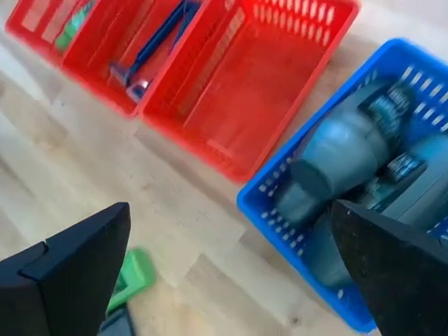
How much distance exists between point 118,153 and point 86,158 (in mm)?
45

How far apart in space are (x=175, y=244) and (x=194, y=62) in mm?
170

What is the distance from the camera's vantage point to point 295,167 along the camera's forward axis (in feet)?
0.61

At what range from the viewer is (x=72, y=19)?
1.114 feet

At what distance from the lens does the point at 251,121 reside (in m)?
0.28

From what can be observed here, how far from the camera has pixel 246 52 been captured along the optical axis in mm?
292

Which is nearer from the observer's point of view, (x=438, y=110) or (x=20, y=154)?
(x=438, y=110)

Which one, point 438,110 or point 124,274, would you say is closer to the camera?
point 438,110

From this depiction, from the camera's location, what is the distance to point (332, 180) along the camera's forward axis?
170mm

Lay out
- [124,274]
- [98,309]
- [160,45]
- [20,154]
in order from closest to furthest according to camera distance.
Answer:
1. [98,309]
2. [124,274]
3. [160,45]
4. [20,154]

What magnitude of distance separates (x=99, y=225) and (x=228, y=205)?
0.20 m

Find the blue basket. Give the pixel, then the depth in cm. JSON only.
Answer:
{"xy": [434, 102], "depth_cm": 21.3}

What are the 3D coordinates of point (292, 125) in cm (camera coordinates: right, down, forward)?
(6.0, -3.7, 27.0)

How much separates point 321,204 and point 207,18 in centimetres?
17.8

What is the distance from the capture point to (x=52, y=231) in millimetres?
336

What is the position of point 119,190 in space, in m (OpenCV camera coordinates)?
(-0.110, 0.024, 0.316)

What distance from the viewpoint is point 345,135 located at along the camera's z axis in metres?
0.17

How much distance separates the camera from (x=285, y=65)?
10.98 inches
